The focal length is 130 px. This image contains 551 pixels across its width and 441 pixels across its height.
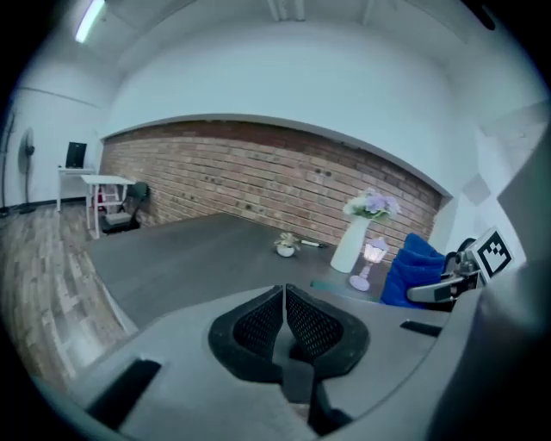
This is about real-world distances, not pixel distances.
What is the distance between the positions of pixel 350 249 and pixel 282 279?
304 mm

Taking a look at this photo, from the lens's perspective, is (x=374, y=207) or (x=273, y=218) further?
(x=273, y=218)

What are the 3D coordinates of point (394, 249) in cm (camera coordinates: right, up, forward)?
(87.2, -21.4, 79.0)

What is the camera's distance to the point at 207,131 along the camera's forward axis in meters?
0.835

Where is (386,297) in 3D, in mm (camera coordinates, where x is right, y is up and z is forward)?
(190, -137, 175)

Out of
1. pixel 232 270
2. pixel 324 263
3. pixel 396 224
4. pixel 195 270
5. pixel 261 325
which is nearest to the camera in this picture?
pixel 261 325

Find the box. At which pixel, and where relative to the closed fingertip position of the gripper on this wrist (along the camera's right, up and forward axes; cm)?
(331, 283), offset (16.2, -15.2, 27.6)

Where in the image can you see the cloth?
[411,269]

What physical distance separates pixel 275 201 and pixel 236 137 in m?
0.557

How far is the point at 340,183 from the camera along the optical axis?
781mm

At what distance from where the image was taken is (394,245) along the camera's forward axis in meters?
0.787

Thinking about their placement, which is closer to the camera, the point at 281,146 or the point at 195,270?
the point at 195,270

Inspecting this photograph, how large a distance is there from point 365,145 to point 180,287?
1.019 metres

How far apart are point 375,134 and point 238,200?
3.189 feet

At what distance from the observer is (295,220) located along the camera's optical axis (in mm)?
851

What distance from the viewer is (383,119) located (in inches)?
21.40

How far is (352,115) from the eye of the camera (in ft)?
1.889

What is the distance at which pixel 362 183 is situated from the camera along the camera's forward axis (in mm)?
760

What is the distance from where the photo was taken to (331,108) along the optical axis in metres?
0.586
